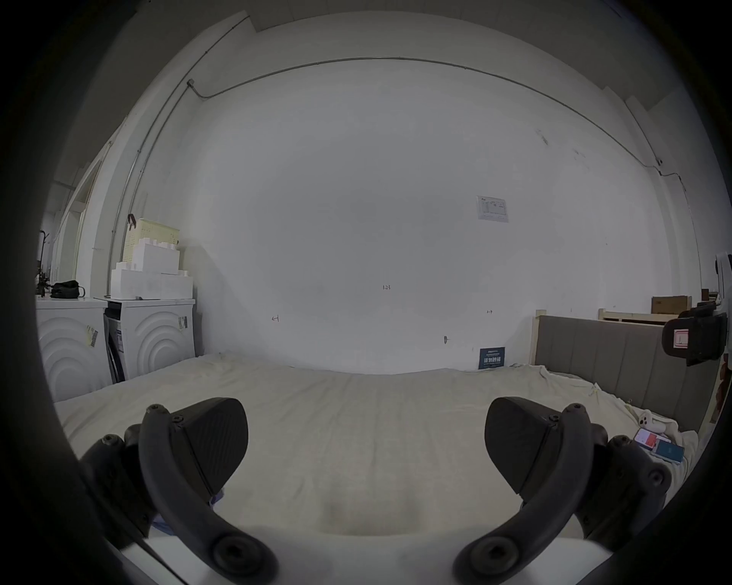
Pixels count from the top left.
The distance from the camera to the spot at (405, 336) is 115.6 centimeters.
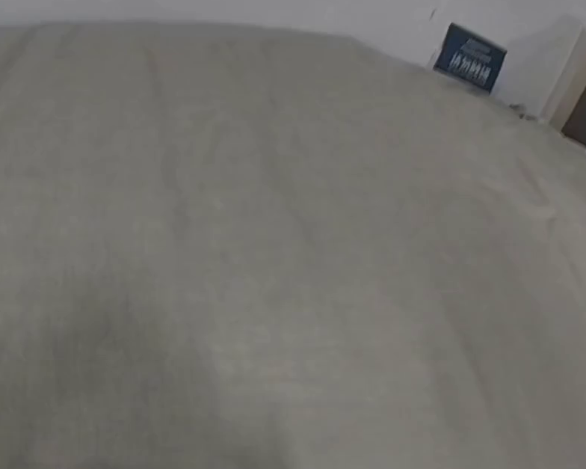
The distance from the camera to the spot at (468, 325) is 24.8 centimeters.
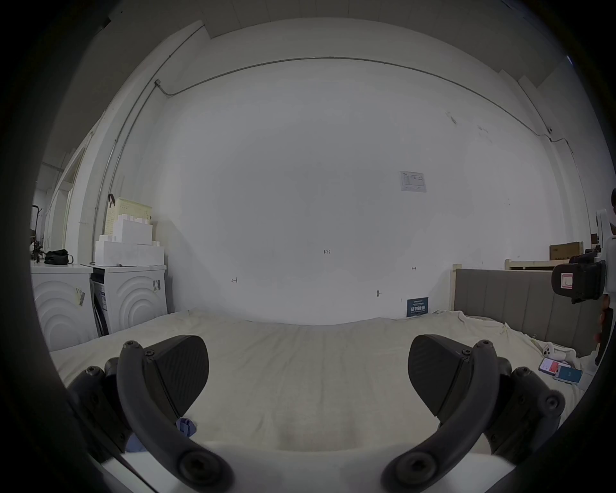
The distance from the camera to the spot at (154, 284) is 99.7 centimeters.
